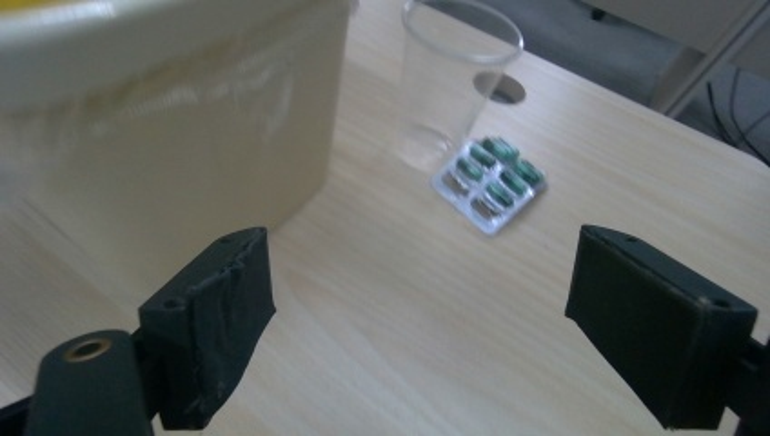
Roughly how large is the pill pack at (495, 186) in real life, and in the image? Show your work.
Real span ≈ 5.8 cm
Opposite edges: (459, 150), (518, 209)
Apparent span = √((518 - 459)² + (209 - 150)²) = 83 px
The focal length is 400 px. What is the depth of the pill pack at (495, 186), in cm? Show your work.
Distance from the camera = focal length · real span / apparent span = 400 · 5.8 / 83 = 28.0 cm
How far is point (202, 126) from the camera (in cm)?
13.6
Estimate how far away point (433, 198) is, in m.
0.27
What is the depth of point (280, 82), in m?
0.15
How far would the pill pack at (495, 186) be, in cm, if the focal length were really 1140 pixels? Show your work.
Distance from the camera = focal length · real span / apparent span = 1140 · 5.8 / 83 = 79.7 cm
